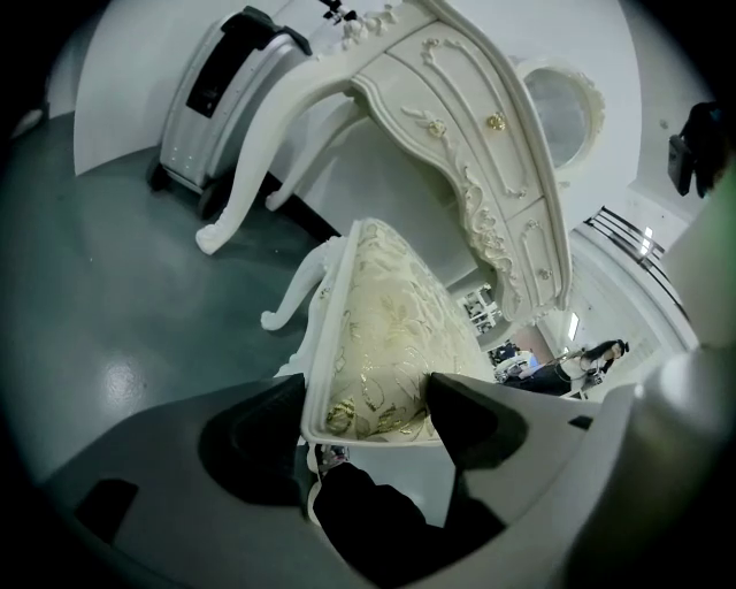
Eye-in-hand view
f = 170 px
Of the spot at pixel (269, 272) and the spot at pixel (510, 211), which one is farther from the camera? Format: JSON

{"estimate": "spot at pixel (269, 272)"}

what is distance of the spot at pixel (396, 190) to the camera
In inches, please. Format: JSON

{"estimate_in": 25.9}

How much more remote from the camera is the spot at pixel (528, 300) than the spot at pixel (501, 251) (inches)? Format: JSON

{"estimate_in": 2.8}

Quick one: depth of the spot at pixel (231, 235) (inches)? Format: JSON

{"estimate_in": 15.4}

Checking: how far is the spot at pixel (260, 159) from my camera right now (inches)? Format: JSON

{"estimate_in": 10.1}

Taking depth into account, what's the distance between the spot at pixel (510, 211) and the spot at pixel (269, 272) (inches)? Format: JSON

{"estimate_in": 27.1}

